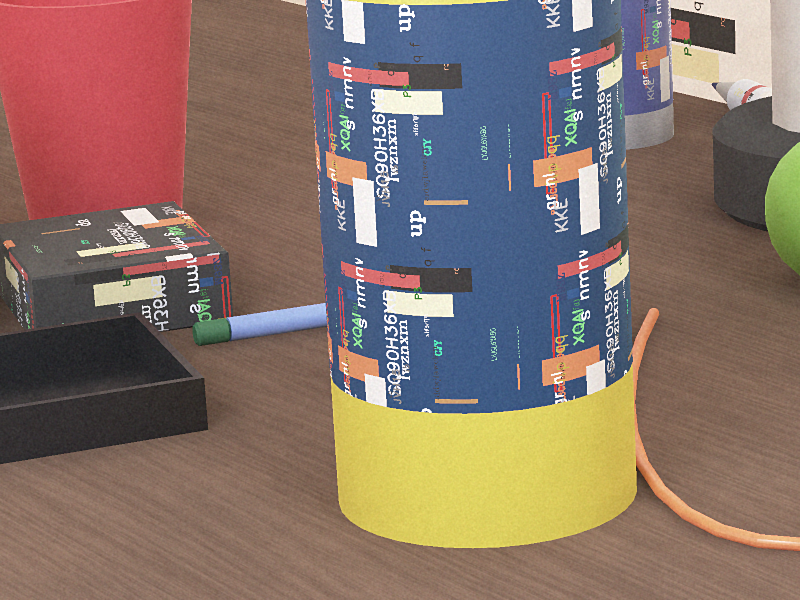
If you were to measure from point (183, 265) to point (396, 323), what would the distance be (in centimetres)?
23.5

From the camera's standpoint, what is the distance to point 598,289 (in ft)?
2.669

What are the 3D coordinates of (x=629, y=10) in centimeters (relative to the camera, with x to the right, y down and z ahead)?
(9.7, -12.2, 123.5)

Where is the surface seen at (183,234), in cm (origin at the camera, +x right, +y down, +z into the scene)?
(-7.8, -2.4, 105.7)

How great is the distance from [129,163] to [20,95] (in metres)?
0.049

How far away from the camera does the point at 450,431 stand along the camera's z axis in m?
0.811

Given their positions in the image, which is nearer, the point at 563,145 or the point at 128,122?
the point at 563,145

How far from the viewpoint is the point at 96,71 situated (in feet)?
3.600

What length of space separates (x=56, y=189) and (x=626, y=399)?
0.352 metres

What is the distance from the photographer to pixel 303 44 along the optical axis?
150.3 cm

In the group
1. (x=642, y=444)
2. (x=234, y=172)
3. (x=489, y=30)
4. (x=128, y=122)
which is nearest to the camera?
(x=489, y=30)

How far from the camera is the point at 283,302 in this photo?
106.1 centimetres

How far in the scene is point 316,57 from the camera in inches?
31.87

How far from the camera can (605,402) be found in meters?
0.824

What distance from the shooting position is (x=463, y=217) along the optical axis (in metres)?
0.792

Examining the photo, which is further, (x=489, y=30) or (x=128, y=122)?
(x=128, y=122)

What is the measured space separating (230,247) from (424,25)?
369 millimetres

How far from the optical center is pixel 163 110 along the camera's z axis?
111.8 cm

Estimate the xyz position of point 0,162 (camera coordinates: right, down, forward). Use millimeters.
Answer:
(-177, -61, 1292)

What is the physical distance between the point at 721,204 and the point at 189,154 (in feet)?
0.875

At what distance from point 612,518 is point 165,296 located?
0.250m

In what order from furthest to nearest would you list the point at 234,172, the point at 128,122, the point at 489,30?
the point at 234,172
the point at 128,122
the point at 489,30

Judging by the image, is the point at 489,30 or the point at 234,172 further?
the point at 234,172
